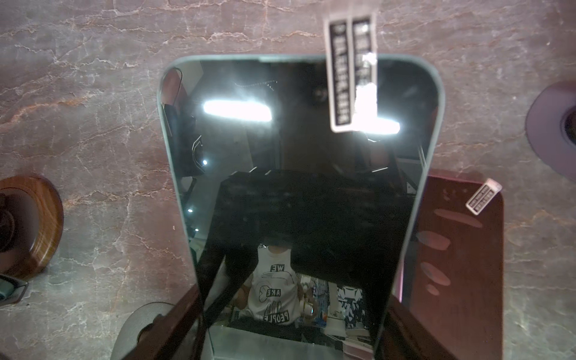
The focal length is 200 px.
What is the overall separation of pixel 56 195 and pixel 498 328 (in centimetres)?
37.7

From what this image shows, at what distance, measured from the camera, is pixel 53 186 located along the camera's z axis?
19.4 cm

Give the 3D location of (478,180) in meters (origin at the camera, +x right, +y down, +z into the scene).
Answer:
(0.162, 0.005, 0.169)

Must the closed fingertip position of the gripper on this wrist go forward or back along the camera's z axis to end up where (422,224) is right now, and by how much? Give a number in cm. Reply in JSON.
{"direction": "forward", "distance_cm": 6.3}

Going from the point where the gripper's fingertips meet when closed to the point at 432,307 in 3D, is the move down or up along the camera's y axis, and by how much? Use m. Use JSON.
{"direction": "down", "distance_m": 0.041}

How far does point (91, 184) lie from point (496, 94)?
1.247 ft

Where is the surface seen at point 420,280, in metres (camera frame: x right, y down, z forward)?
(0.102, 0.075, 0.152)

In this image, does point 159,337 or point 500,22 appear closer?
point 159,337

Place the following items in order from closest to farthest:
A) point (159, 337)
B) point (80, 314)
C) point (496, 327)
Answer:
point (159, 337) < point (496, 327) < point (80, 314)

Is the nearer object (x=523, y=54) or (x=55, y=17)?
(x=523, y=54)

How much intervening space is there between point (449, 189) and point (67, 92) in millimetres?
373

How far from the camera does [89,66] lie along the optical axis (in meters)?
0.215

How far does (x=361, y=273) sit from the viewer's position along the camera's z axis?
0.070m

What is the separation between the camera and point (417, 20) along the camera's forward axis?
0.652 ft

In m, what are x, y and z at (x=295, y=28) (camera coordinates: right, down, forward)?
(0.012, -0.139, 0.206)

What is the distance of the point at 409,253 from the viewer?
0.508 feet

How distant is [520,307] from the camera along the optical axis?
0.152 meters

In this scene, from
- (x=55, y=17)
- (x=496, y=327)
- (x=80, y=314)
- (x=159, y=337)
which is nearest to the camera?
(x=159, y=337)

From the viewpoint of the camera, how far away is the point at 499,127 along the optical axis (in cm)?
17.5

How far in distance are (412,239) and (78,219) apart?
0.953 ft

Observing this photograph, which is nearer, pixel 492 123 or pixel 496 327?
pixel 496 327

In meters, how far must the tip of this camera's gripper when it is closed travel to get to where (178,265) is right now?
0.122

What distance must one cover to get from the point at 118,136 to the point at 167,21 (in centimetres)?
12.7

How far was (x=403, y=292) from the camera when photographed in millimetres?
152

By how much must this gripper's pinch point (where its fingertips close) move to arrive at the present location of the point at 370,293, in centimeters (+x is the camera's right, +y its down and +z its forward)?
(3.1, -1.1, -2.3)

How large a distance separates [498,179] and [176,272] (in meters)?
0.280

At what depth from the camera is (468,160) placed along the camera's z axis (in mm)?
172
